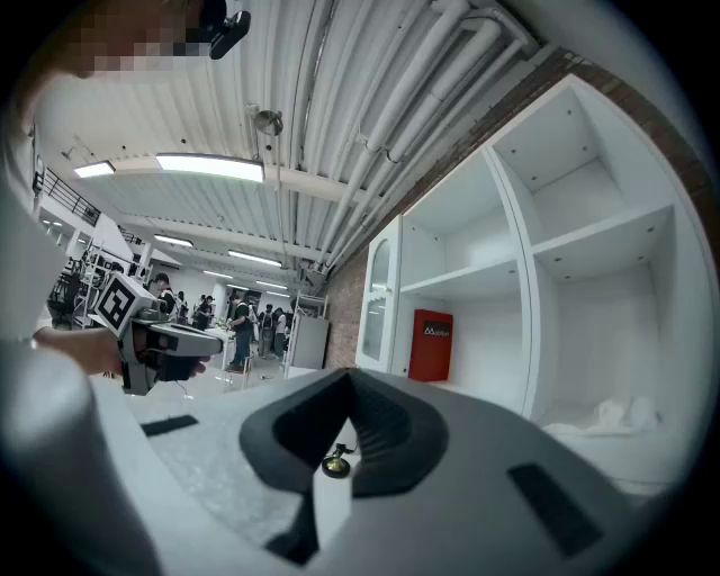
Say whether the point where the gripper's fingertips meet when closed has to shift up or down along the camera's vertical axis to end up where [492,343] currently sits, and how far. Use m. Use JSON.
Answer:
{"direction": "down", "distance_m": 0.130}

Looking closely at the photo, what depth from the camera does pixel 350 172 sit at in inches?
61.84

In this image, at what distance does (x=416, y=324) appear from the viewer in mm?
572

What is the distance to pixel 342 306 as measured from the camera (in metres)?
2.517

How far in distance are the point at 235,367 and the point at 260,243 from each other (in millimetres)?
2534

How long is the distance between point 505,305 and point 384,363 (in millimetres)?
438

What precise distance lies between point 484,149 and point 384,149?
92.1 cm

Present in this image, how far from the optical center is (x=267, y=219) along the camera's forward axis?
255.7 cm

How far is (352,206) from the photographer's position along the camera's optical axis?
1705mm

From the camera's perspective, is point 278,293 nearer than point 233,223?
No

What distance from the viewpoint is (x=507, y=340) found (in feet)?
1.286

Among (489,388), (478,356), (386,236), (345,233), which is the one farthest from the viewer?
(345,233)

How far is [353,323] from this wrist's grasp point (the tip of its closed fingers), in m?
1.845

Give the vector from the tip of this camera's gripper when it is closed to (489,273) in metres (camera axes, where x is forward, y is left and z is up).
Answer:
(0.213, -0.308, 0.081)

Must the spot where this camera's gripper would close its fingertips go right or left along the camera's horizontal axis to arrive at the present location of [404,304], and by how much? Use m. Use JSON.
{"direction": "right", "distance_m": 0.185}

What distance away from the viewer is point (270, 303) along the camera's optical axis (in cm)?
405.8

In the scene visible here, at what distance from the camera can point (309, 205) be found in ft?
7.117

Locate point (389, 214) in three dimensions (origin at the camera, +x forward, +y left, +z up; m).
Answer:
(1.590, -0.348, 0.716)

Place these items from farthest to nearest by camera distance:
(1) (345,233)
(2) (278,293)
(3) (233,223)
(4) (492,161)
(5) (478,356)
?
(2) (278,293) → (3) (233,223) → (1) (345,233) → (5) (478,356) → (4) (492,161)

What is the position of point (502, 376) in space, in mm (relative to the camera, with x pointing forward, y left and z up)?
(374, -439, -268)

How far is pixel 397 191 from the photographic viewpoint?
1452 mm

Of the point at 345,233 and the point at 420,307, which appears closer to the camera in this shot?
the point at 420,307

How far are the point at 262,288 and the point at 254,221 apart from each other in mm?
2035

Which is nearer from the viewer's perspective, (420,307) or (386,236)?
(420,307)

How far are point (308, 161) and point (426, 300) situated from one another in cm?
176.1

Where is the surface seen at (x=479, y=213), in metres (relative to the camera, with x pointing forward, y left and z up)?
(0.531, -0.476, 0.279)

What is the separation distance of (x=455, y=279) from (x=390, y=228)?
0.415m
